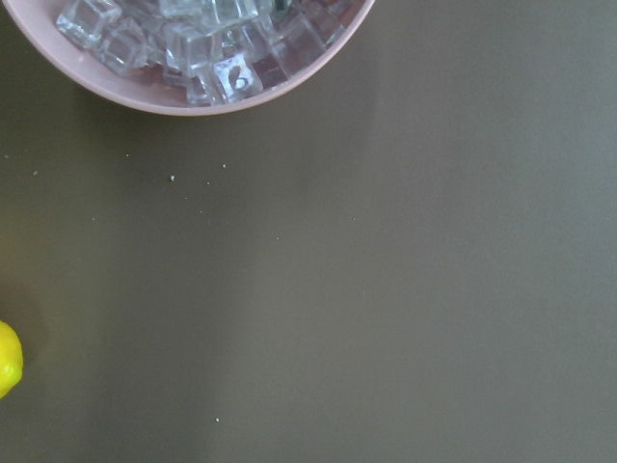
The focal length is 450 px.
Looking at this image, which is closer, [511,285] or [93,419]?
[511,285]

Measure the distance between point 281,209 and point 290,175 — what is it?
24 mm

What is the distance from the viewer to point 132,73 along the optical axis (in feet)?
0.828

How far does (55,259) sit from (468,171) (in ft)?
0.966

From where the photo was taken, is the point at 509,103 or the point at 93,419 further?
the point at 93,419

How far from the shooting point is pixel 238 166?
0.305 metres

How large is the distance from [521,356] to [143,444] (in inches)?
10.95

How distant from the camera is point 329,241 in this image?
1.005ft

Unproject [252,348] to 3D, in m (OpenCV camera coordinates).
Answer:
(-0.041, 0.084, 0.317)

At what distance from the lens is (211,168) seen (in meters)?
0.306

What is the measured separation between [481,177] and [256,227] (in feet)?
0.507

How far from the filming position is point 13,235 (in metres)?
0.319

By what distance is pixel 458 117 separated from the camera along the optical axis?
0.293 m

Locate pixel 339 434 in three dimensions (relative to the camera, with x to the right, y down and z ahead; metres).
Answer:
(0.022, 0.146, 0.319)

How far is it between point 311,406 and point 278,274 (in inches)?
3.86

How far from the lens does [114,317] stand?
1.051ft

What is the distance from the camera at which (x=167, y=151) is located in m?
0.306

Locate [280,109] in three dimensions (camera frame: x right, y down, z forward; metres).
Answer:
(-0.020, -0.081, 0.299)

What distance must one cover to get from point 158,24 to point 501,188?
0.232 m

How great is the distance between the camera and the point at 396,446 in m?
0.317
